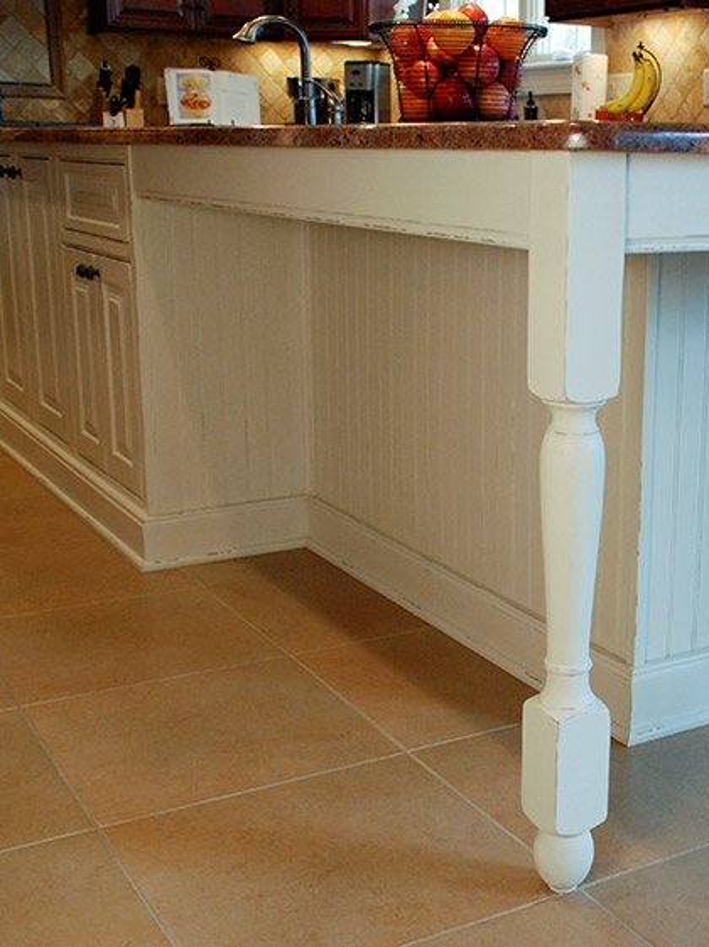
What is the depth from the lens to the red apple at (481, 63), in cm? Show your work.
Opposite edges: (478, 44), (478, 87)
True span across the view ≈ 7.4 cm
Span in the image = 87 - 44 = 43 px
Focal length ≈ 1260 px
Distance = focal length · true span / span in the image = 1260 · 7.4 / 43 = 216.8 cm
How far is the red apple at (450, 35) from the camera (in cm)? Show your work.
Opposite edges: (427, 31), (475, 31)
True span across the view ≈ 7.9 cm
Span in the image = 475 - 427 = 48 px
Distance = focal length · true span / span in the image = 1260 · 7.9 / 48 = 207.4 cm
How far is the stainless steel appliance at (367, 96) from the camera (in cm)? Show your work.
Opposite edges: (367, 60), (367, 123)
True span across the view ≈ 18.0 cm
Span in the image = 123 - 60 = 63 px
Distance = focal length · true span / span in the image = 1260 · 18.0 / 63 = 360.0 cm
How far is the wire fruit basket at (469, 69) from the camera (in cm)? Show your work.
Opposite edges: (370, 28), (547, 28)
True span across the view ≈ 30.1 cm
Span in the image = 547 - 370 = 177 px
Distance = focal length · true span / span in the image = 1260 · 30.1 / 177 = 214.3 cm
